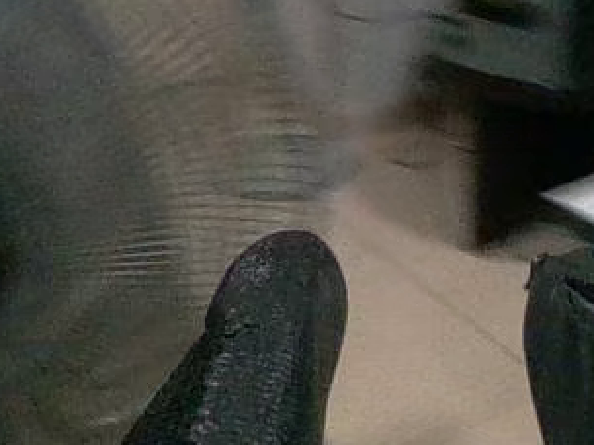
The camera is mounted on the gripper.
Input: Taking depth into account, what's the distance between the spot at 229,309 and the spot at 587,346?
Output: 3.5 cm
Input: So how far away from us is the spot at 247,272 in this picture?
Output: 9.4 cm
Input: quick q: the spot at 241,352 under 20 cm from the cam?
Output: yes
